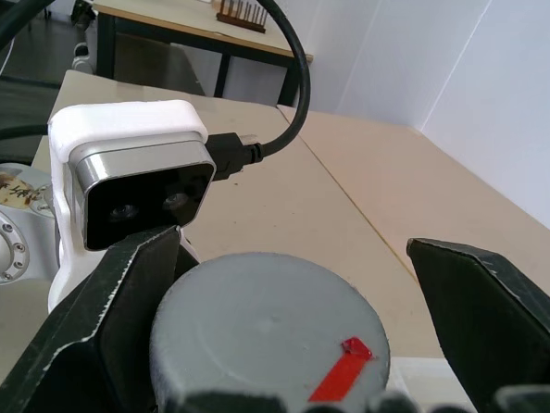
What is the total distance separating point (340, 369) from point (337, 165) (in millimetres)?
549

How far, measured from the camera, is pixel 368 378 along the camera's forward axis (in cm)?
6.1

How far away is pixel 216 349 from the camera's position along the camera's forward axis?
6.1cm

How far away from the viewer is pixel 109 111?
10.5 centimetres

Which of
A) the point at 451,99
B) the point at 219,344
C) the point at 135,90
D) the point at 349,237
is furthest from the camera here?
the point at 451,99

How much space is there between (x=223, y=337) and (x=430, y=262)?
0.056 meters

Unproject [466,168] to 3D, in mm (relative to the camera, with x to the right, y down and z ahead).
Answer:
(410, -81, 786)

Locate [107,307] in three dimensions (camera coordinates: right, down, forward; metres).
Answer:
(-0.028, 0.017, 0.060)

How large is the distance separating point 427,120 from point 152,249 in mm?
931

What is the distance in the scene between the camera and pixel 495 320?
0.068 meters

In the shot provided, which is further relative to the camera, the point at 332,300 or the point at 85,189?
the point at 85,189

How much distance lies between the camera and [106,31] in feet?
3.449

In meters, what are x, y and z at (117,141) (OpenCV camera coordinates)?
(-0.045, -0.019, 0.103)

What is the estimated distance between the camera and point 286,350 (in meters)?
0.063

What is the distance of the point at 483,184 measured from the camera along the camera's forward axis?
0.730 meters

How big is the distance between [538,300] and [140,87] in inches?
26.37

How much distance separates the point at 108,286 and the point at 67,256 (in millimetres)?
81

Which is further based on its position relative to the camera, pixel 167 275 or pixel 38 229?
pixel 38 229

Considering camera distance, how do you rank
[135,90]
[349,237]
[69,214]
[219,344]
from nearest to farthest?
[219,344] → [69,214] → [349,237] → [135,90]

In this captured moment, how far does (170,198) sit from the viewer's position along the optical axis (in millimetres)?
118

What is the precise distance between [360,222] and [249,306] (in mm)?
413

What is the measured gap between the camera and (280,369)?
0.061 metres

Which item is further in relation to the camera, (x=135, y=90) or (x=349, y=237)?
(x=135, y=90)
